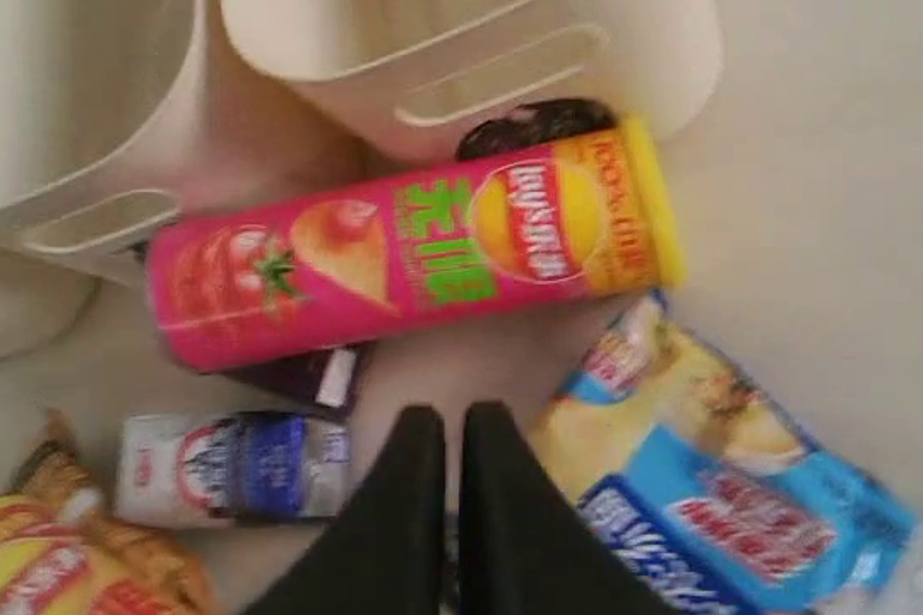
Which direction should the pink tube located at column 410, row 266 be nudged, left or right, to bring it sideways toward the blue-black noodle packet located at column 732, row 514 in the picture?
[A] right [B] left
A
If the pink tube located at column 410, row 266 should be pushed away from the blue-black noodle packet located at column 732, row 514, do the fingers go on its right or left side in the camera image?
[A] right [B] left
A
